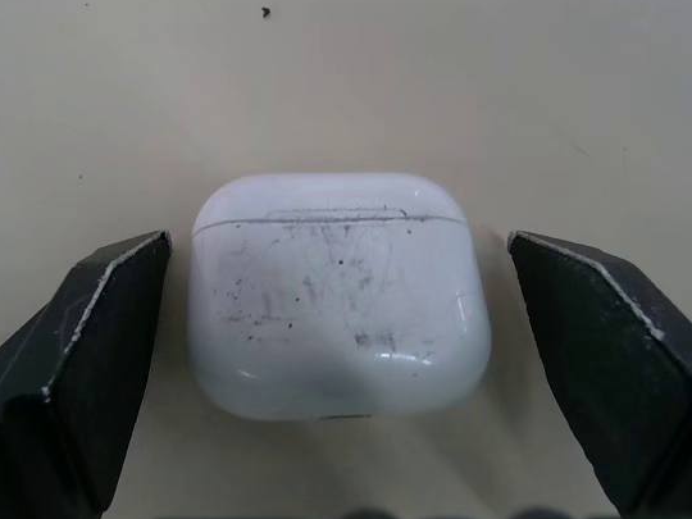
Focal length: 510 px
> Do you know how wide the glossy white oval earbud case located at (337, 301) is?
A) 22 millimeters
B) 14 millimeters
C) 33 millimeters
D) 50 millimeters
D)
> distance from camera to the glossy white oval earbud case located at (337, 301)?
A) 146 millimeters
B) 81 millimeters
B)
